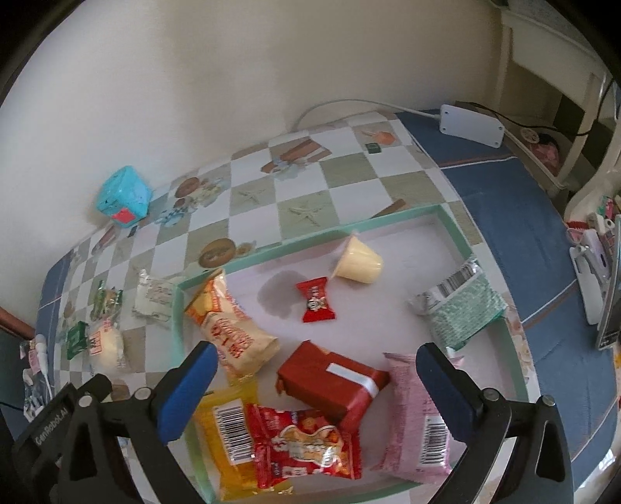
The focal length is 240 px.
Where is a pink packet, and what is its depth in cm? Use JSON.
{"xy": [417, 450], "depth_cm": 11.7}
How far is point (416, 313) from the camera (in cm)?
19.4
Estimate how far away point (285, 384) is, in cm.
16.0
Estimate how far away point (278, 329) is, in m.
0.22
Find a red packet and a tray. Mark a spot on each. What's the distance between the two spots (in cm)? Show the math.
Red packet: at (313, 289), depth ≈ 21.3 cm
Tray: at (421, 245), depth ≈ 22.6 cm
Gap in the image plane ≈ 11.8 cm
Depth gap = 22.6 − 21.3 = 1.3 cm
Straight-line distance = √(gap in the image plane² + depth gap²) = √(11.8² + 1.3²) = 11.9 cm
